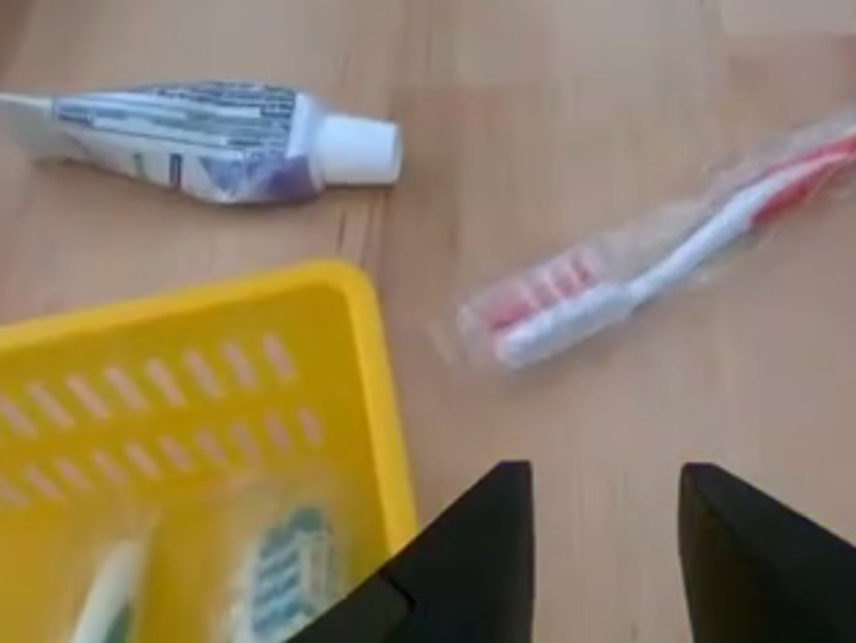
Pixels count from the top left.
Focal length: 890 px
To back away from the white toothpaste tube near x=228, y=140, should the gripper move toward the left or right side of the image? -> Right.
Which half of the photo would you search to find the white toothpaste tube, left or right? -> Left.
